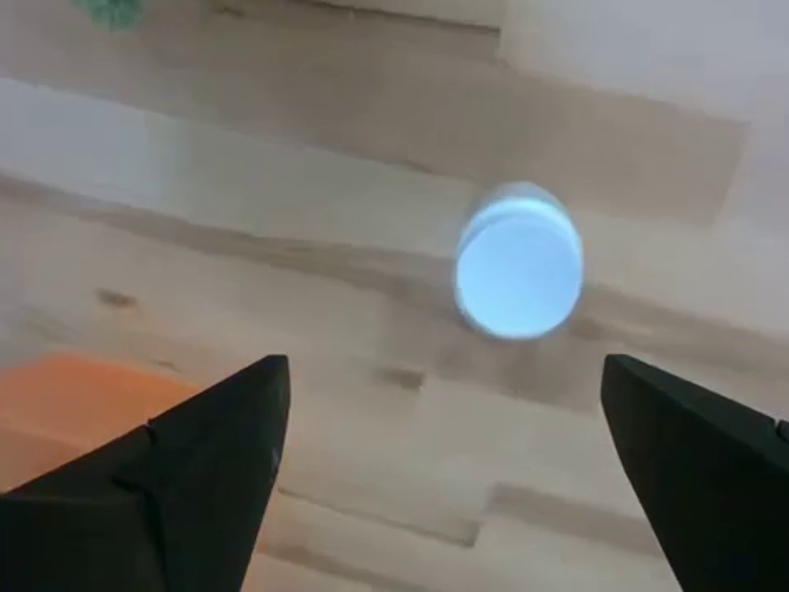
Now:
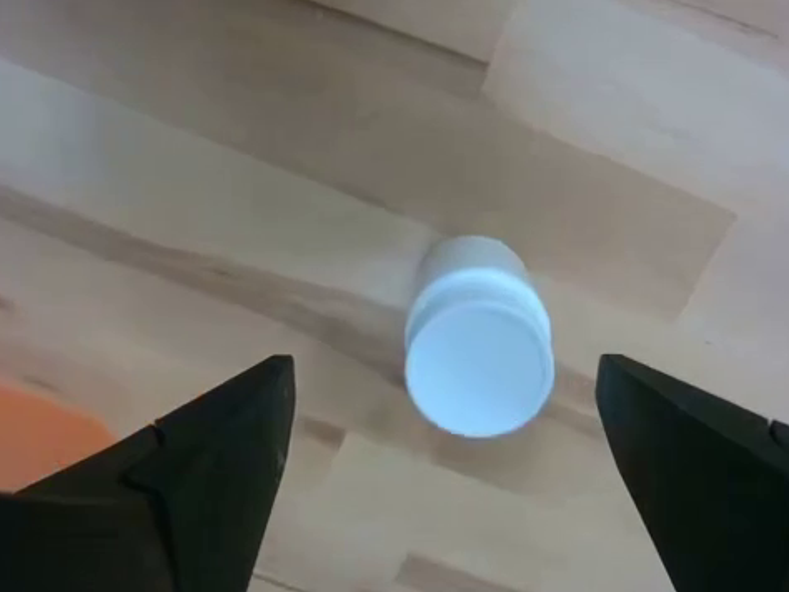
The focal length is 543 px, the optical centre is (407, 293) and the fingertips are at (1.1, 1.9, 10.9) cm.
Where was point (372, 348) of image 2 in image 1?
[435, 298]
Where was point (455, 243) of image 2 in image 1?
[493, 192]
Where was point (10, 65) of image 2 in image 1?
[119, 109]
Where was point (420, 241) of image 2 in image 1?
[465, 197]
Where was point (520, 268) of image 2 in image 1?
[550, 201]
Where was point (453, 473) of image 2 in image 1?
[525, 402]
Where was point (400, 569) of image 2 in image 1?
[489, 499]
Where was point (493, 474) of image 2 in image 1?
[561, 398]
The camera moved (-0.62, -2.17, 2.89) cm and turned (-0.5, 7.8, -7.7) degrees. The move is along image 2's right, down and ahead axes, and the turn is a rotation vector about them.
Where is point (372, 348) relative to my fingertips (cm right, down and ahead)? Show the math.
Same point in image 1: (435, 298)
Lens distortion: small
With the camera's turn undone = (435, 298) rotated by (0.5, -7.8, 7.7) degrees = (361, 292)
Shift in y = 292 - 348 = -56 px
Pixels from centre = 292 - 293 = -1 px
Depth = (focal length * move down - pixels from centre * move ahead) / shift = (543 * (-2.17) - (-1) * 2.89) / (-56) = (-1178.31 - (-2.89)) / (-56) = -1175.42 / (-56) = 21.0 cm
Right of the camera = (x - centre x) * depth / focal length = (372 - 407) * 21.0 / 543 = -1.4 cm
Down from the camera = (y - centre y) * depth / focal length = (348 - 293) * 21.0 / 543 = 2.1 cm
Offset = (right, down, depth) - fingertips = (-1.4, 2.1, 21.0) - (1.1, 1.9, 10.9) = (-2.5, 0.2, 10.1) cm
Between the fingers? no
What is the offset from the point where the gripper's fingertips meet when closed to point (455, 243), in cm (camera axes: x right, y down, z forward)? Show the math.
Same point in image 1: (493, 192)
Lens distortion: small
With the camera's turn undone = (493, 192) rotated by (0.5, -7.8, 7.7) degrees = (432, 196)
Shift in y = 196 - 243 = -47 px
Pixels from centre = 196 - 293 = -97 px
Depth = (focal length * move down - pixels from centre * move ahead) / shift = (543 * (-2.17) - (-97) * 2.89) / (-47) = (-1178.31 - (-280.33)) / (-47) = -897.98 / (-47) = 19.1 cm
Right of the camera = (x - centre x) * depth / focal length = (455 - 407) * 19.1 / 543 = 1.7 cm
Down from the camera = (y - centre y) * depth / focal length = (243 - 293) * 19.1 / 543 = -1.8 cm
Offset = (right, down, depth) - fingertips = (1.7, -1.8, 19.1) - (1.1, 1.9, 10.9) = (0.6, -3.7, 8.2) cm
Between the fingers? no
